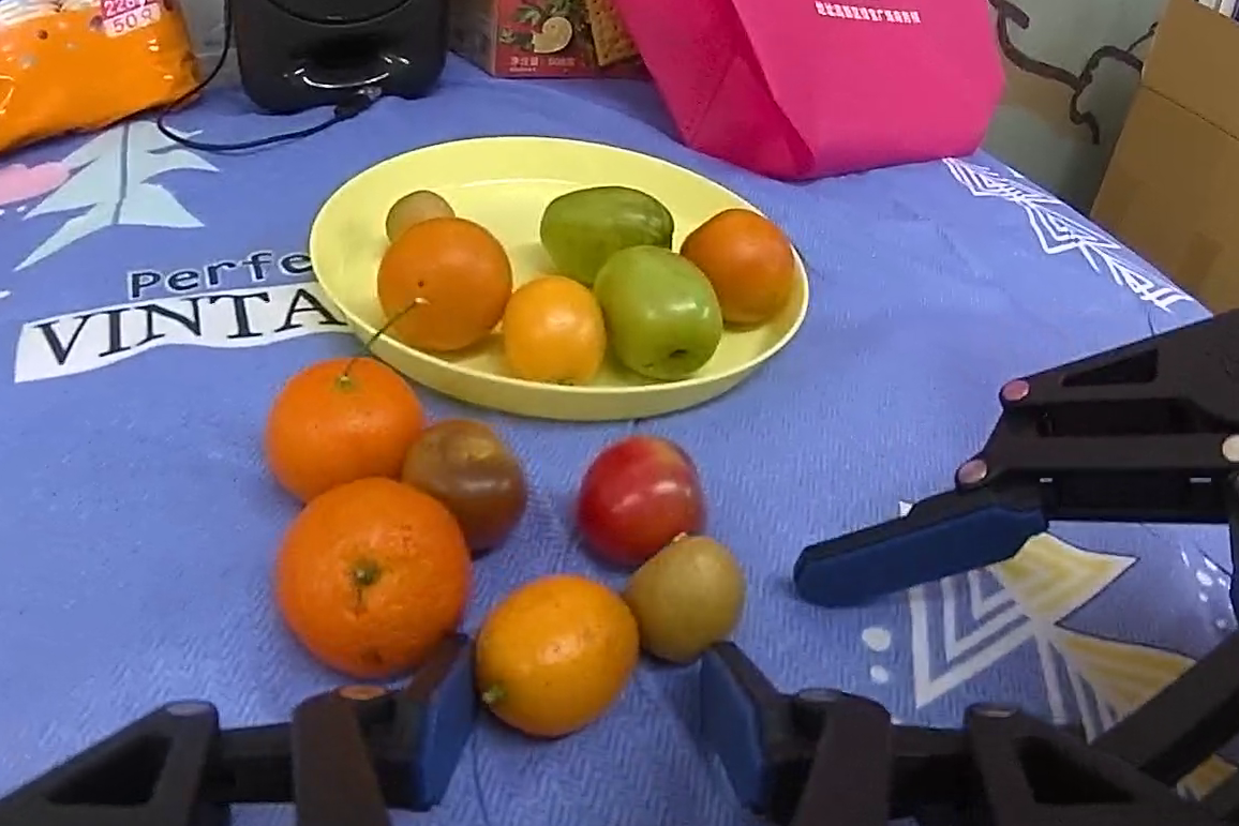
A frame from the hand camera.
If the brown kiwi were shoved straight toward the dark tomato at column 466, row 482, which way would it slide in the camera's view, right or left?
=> left
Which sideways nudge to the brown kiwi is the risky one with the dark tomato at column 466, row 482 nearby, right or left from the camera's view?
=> left
